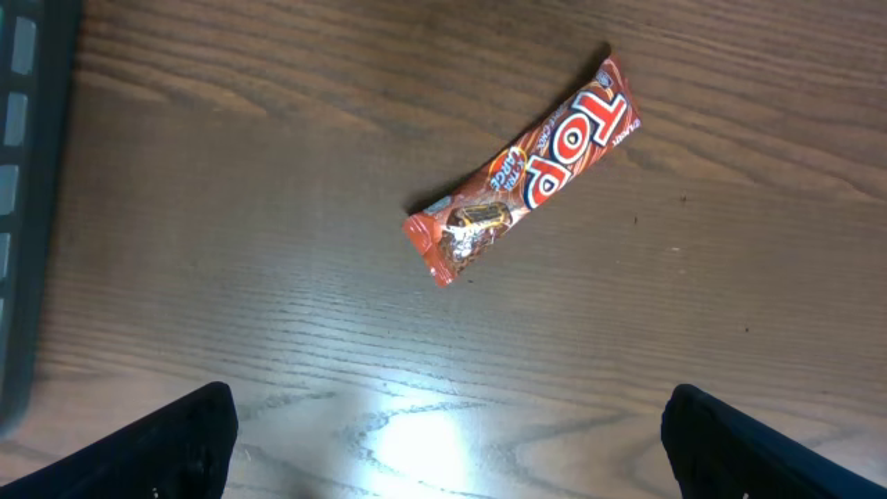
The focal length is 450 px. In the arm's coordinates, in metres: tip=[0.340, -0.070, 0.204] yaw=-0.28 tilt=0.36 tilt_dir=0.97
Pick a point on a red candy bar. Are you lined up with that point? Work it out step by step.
Red candy bar: at (466, 221)
Where the gripper would land: (408, 264)
Gap right in the picture: about 0.035 m
Gap up in the picture: about 0.031 m
Picture right, in the arm's axes = (cos(yaw), sin(yaw)) = (cos(-0.28), sin(-0.28)) = (0.961, -0.276)
Picture up, in the arm's axes = (-sin(yaw), cos(yaw)) = (0.276, 0.961)
Move = gap right * picture right + gap up * picture up = 0.035 * (0.961, -0.276) + 0.031 * (0.276, 0.961) = (0.042, 0.020) m
Target = tip + move = (0.340, -0.070) + (0.042, 0.020) = (0.382, -0.050) m
Distance to move = sqrt(0.042^2 + 0.020^2) = 0.047 m
Lined up (within 0.02 m)? 0.047 >= 0.02, so no
